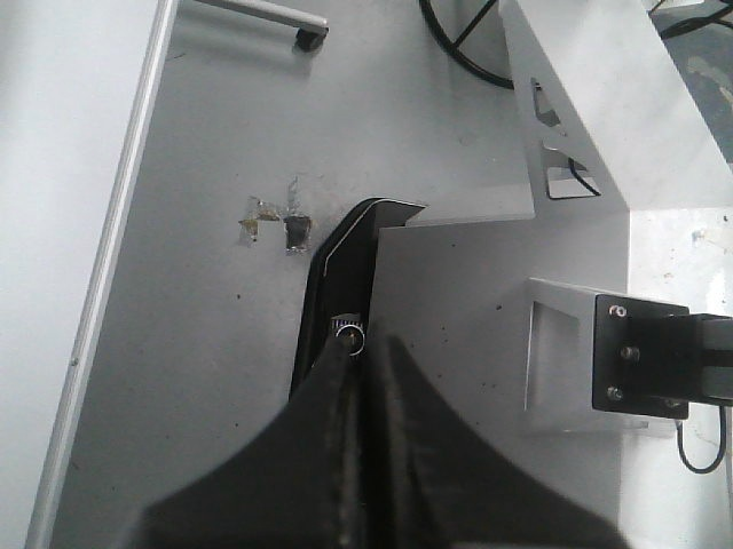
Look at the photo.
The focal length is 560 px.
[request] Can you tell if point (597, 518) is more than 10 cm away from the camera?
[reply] no
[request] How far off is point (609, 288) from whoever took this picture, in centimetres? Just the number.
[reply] 50.2
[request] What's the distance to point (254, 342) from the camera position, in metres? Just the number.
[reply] 1.066
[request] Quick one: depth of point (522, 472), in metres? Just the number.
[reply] 0.074
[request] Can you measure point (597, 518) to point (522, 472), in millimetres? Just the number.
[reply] 12
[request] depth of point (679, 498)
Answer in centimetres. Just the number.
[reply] 45.7
